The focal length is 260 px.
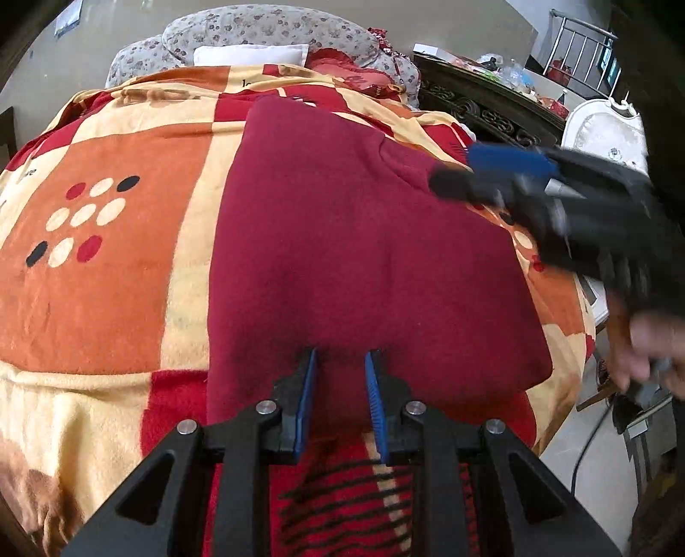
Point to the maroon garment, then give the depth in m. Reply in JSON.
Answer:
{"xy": [363, 257], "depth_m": 0.135}

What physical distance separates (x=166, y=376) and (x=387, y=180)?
0.185 metres

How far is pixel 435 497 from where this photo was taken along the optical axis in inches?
1.62

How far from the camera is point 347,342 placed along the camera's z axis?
115 mm

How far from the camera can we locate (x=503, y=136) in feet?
2.554

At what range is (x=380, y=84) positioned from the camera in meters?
0.738

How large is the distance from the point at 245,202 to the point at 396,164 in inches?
4.85

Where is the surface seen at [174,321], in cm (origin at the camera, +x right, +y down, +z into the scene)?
(-9.3, 1.8, 12.6)

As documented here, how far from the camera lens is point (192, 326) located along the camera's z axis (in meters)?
0.128

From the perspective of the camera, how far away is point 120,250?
147mm

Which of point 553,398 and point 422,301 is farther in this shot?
point 553,398

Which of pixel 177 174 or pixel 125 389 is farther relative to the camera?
pixel 177 174

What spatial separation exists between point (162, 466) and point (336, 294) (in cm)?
10.1

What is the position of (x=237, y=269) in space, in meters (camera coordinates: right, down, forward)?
(-0.050, -0.009, 0.120)

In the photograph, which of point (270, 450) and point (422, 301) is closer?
point (270, 450)

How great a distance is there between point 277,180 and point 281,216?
0.030m

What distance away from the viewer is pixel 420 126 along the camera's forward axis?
520mm

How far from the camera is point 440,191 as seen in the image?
0.110 meters
